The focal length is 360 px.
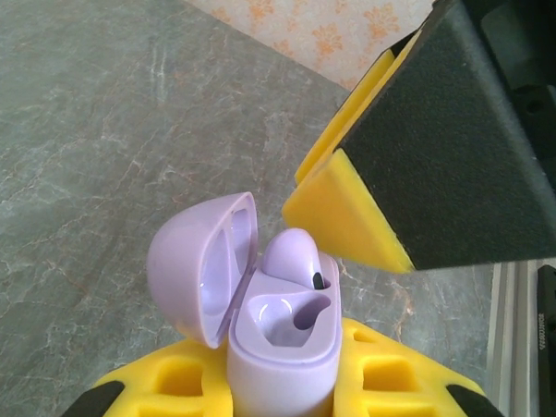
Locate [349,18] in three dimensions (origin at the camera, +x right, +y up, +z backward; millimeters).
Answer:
(114, 304, -577)

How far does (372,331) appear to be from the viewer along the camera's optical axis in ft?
0.26

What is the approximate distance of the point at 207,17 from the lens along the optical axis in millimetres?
616

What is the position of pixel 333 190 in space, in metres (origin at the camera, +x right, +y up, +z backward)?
(0.013, 0.004, -0.088)

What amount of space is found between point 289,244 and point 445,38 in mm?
52

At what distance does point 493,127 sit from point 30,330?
0.27 m

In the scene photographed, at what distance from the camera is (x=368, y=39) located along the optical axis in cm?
57.9

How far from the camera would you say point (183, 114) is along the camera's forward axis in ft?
1.36

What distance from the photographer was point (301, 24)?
24.39 inches

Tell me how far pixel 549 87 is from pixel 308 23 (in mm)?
613

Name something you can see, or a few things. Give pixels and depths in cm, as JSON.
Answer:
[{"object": "lid", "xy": [198, 263], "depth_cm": 5.9}, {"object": "lavender case", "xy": [284, 369], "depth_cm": 5.6}]

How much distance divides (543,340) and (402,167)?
1.209ft

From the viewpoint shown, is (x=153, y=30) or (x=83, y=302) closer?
(x=83, y=302)

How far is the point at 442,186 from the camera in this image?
79 mm

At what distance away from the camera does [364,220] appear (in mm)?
86

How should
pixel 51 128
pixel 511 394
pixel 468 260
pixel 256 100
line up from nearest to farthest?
pixel 468 260 → pixel 511 394 → pixel 51 128 → pixel 256 100

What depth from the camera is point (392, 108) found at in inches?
2.98
